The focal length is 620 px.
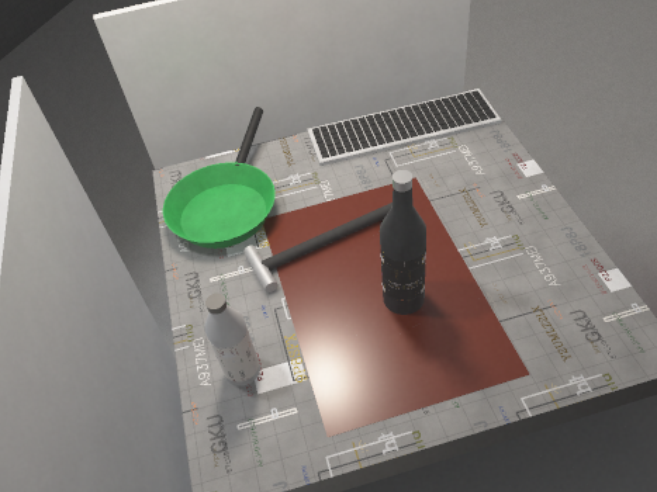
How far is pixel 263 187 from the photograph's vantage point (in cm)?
135.7

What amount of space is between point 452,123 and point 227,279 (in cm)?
64.0

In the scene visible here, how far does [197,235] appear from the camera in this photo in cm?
130.5

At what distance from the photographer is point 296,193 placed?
136.8 centimetres

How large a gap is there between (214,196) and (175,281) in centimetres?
24.1

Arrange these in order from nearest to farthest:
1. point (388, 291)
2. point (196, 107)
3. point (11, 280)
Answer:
point (11, 280), point (388, 291), point (196, 107)

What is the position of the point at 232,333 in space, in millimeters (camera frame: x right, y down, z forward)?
(-148, 136, 956)

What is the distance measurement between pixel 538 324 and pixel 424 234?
27.8cm

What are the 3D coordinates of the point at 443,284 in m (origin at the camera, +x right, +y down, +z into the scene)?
(0.215, 0.072, 1.162)

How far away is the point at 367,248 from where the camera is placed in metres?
1.240

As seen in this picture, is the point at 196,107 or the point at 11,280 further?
the point at 196,107

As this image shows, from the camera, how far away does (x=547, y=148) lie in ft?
9.062

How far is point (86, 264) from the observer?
132.2cm

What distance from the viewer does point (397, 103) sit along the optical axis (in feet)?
5.438

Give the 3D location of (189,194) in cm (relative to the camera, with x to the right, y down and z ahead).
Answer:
(-30.8, -11.4, 137.7)

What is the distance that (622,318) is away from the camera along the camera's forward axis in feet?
3.533

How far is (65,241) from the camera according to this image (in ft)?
4.013

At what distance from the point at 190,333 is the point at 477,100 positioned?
2.851 ft

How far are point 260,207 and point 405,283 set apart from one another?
0.424 meters

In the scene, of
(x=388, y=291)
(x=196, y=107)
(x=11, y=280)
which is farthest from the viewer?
(x=196, y=107)

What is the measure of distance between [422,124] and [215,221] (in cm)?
53.0
